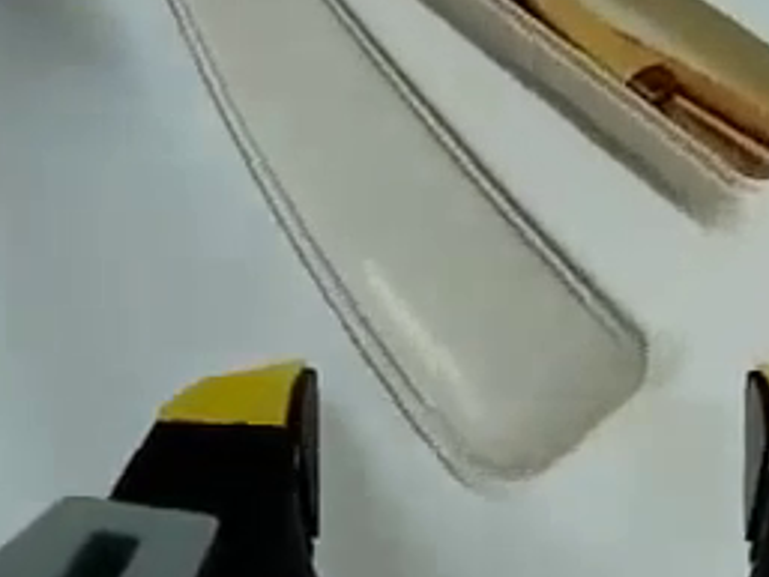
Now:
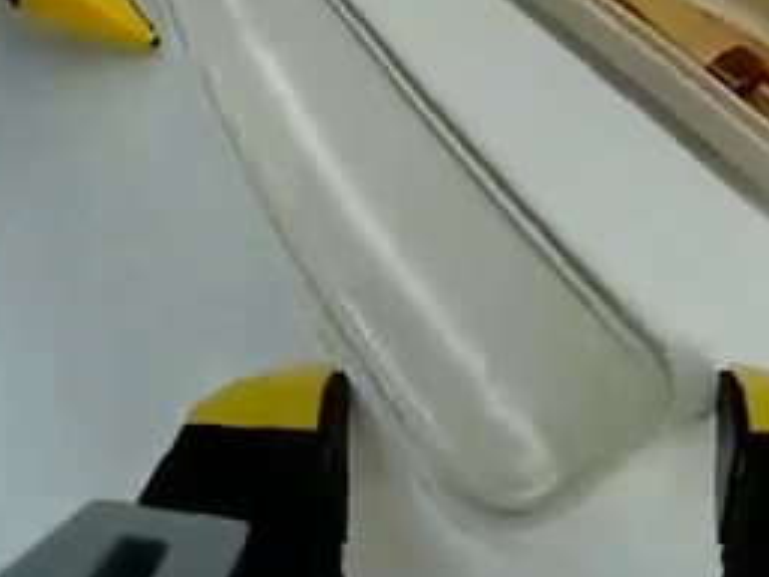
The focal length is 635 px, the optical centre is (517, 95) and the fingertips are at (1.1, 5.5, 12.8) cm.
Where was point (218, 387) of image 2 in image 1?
[190, 384]
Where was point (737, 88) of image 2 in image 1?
[654, 100]
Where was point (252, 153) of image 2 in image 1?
[245, 129]
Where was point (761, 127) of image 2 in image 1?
[675, 133]
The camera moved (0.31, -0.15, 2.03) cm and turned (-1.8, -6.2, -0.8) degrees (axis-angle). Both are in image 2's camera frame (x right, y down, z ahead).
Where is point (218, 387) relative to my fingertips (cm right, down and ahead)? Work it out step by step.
In image 1: (190, 384)
Lens distortion: too large to triangulate
Depth ≈ 12.0 cm
Right of the camera ≈ -6.7 cm
Down from the camera ≈ 6.6 cm
From the fingertips = (right, down, depth) - fingertips = (-6.7, 6.6, 12.0) - (1.1, 5.5, 12.8) = (-7.8, 1.1, -0.8) cm
Is that point where the fingertips would close? no
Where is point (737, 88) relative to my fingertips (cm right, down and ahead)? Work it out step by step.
In image 1: (654, 100)
Lens distortion: small
Corrected for the turn = (654, 100) rotated by (1.8, 6.2, 0.8) degrees = (728, 82)
Disparity in x = 728 - 737 = -9 px, too small to triangulate
Depth ≈ 14.3 cm
Right of the camera ≈ 5.2 cm
Down from the camera ≈ -0.2 cm
From the fingertips = (right, down, depth) - fingertips = (5.2, -0.2, 14.3) - (1.1, 5.5, 12.8) = (4.1, -5.7, 1.5) cm
Is that point where the fingertips would close? no
